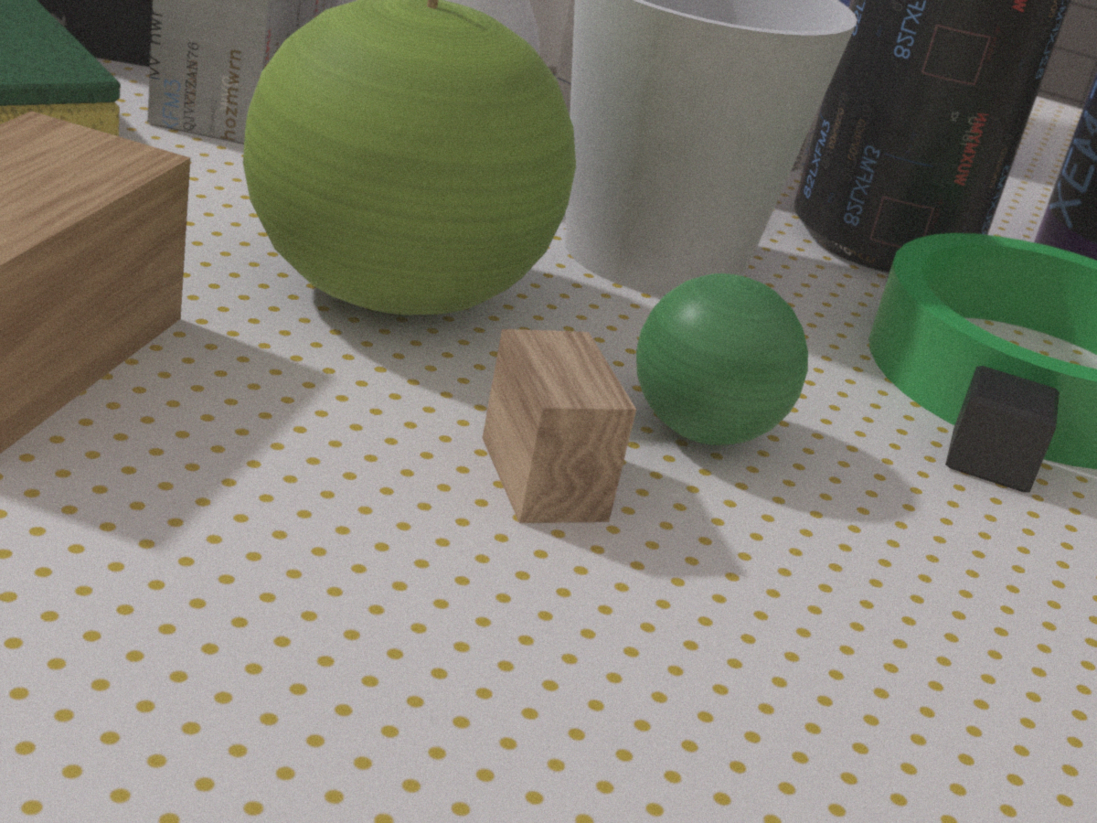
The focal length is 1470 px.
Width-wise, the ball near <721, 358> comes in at 39 mm.
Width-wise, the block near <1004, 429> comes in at 22 mm.
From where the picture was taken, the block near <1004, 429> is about 347 mm away.
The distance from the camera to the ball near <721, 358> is 322 mm.
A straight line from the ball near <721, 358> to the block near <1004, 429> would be 76 mm long.
